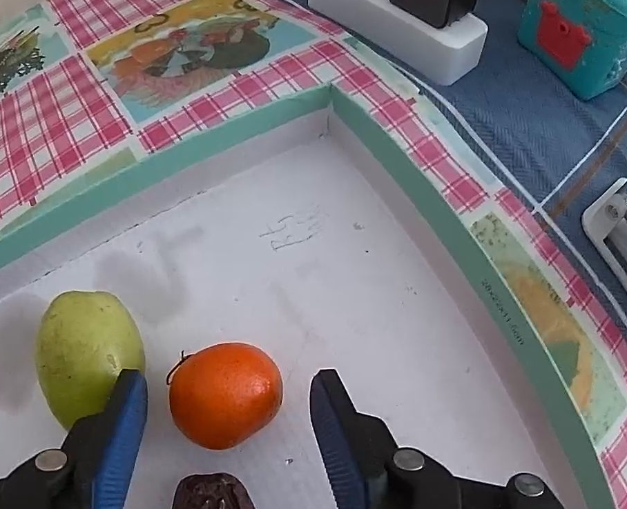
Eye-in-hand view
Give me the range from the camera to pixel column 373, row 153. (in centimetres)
Roughly 17.1 cm.
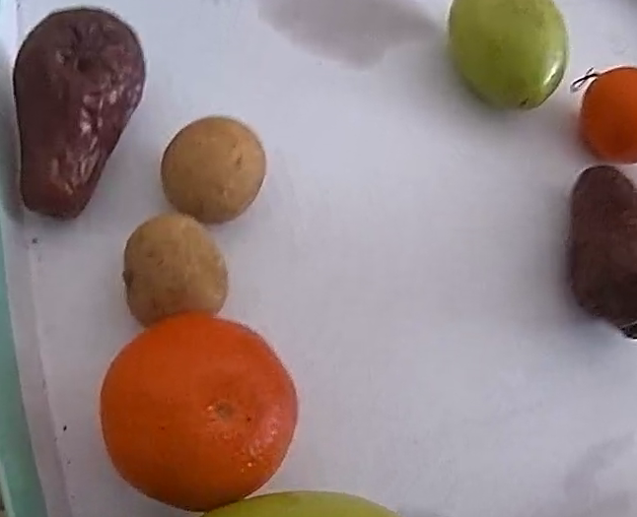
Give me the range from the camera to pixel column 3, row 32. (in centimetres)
Roughly 15.4 cm.
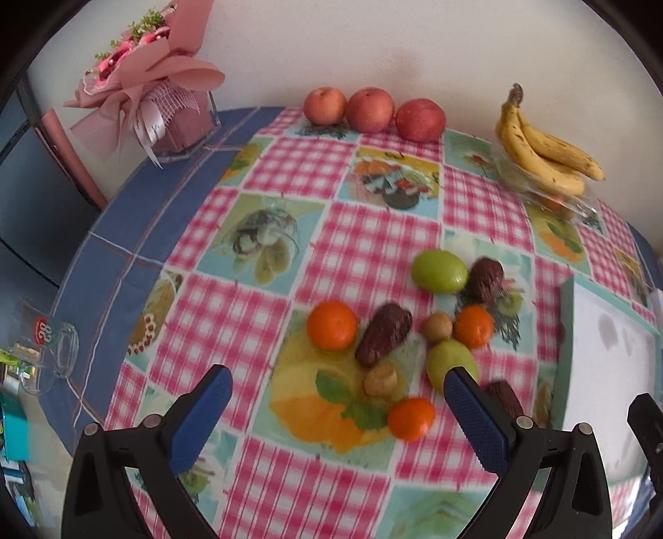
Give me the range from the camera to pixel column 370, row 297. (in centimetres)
Roughly 22.4 cm.
